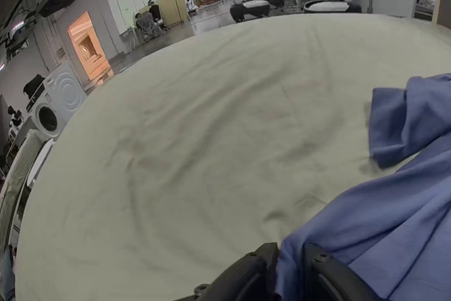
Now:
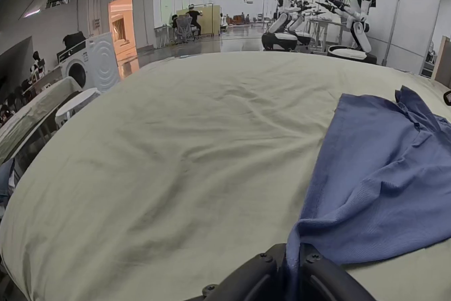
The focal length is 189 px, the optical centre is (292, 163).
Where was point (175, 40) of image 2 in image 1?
[145, 39]
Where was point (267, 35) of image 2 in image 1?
[234, 7]
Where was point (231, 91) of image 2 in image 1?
[125, 137]
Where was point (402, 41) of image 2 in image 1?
out of view
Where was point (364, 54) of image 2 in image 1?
[345, 4]
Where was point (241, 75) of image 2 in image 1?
[156, 87]
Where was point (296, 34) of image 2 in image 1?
out of view
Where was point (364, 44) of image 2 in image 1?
out of view
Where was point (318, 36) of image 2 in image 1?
out of view
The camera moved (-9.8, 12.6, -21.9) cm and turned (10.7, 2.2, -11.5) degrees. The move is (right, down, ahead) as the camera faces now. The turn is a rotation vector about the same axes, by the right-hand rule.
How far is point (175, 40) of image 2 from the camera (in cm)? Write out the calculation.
Match in image 1: (145, 39)
Lens distortion: too large to triangulate
Depth by eye: about 488.4 cm
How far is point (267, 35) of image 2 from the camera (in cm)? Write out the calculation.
Match in image 1: (234, 7)
Lens distortion: too large to triangulate
Depth by eye: about 324.3 cm
